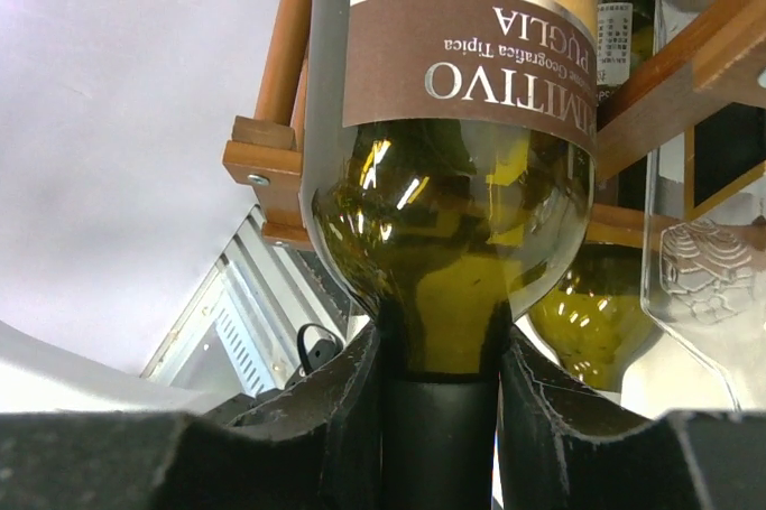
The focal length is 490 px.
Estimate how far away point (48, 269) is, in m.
0.470
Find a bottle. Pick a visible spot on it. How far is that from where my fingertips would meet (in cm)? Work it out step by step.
Where the fingertips would meet: pixel (443, 325), depth ≈ 15.0 cm
Bottle: pixel (445, 195), depth ≈ 9.8 cm
Ahead = object depth − fingertip depth = 9.8 − 15.0 = -5.2 cm
Right of the fingertips ≈ 0.1 cm
Down from the fingertips ≈ -3.2 cm
Straight-line distance = √(ahead² + right² + down²) = √((-5.2)² + 0.1² + (-3.2)²) = 6.1 cm
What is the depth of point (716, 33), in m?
0.090
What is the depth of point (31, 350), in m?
0.288
